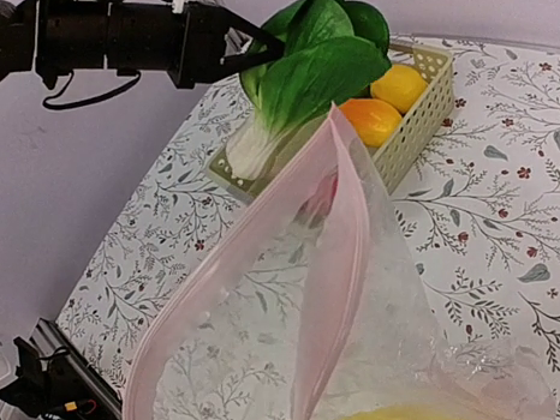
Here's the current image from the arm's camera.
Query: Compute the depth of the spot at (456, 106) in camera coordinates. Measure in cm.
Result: 50 cm
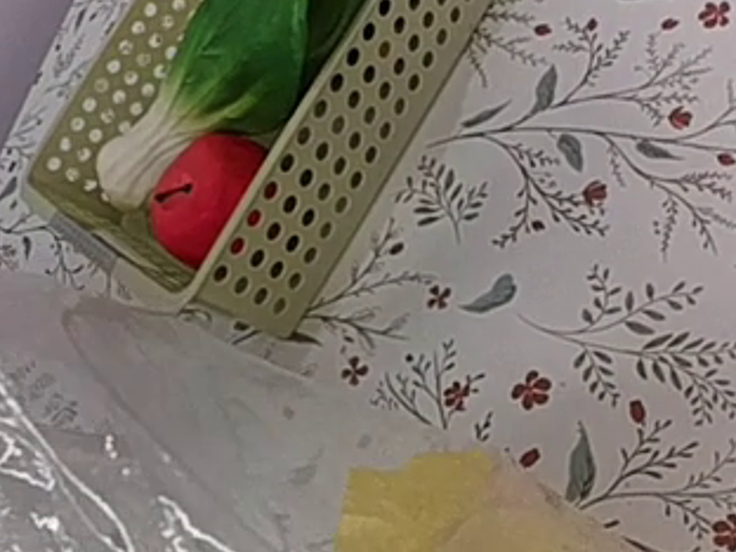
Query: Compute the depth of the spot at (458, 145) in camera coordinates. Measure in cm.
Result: 41 cm
